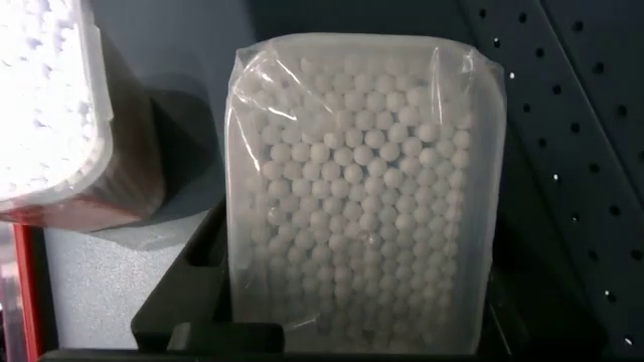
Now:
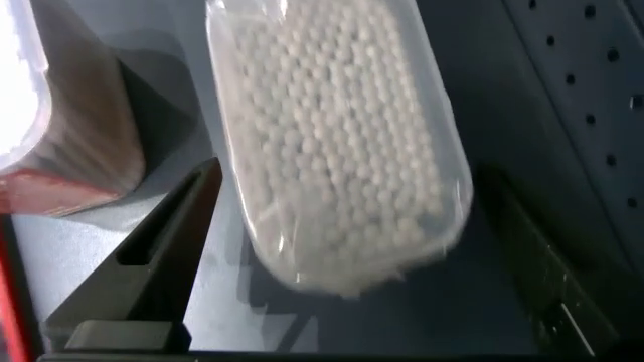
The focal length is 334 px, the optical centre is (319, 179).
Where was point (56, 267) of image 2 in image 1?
[78, 278]
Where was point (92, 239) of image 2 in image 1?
[113, 255]
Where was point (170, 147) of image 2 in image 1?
[189, 178]
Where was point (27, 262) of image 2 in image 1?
[53, 272]
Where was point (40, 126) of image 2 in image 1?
[101, 164]
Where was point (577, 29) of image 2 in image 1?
[544, 107]
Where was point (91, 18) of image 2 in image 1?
[132, 61]
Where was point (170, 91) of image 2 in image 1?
[194, 128]
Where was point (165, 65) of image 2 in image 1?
[191, 106]
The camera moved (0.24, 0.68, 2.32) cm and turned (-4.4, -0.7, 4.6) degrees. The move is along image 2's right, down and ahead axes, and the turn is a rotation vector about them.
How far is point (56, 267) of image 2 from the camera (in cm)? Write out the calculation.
In image 1: (78, 278)
Lens distortion: small
With the camera's turn undone = (78, 278) rotated by (4.4, 0.7, -4.6) degrees = (97, 268)
Shift in x = 97 - 56 = 41 px
Pixels from centre = 97 - 319 = -222 px
Depth = (focal length × move right - pixels from centre × move ahead) / shift = (334 × 0.24 - (-222) × 2.32) / 41 = (80.16 - (-515.04)) / 41 = 595.2 / 41 = 14.5 cm
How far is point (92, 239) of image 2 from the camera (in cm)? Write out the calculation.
In image 1: (113, 255)
Lens distortion: small
With the camera's turn undone = (113, 255) rotated by (4.4, 0.7, -4.6) degrees = (127, 244)
Shift in x = 127 - 92 = 35 px
Pixels from centre = 127 - 319 = -192 px
Depth = (focal length × move right - pixels from centre × move ahead) / shift = (334 × 0.24 - (-192) × 2.32) / 35 = (80.16 - (-445.44)) / 35 = 525.6 / 35 = 15.0 cm
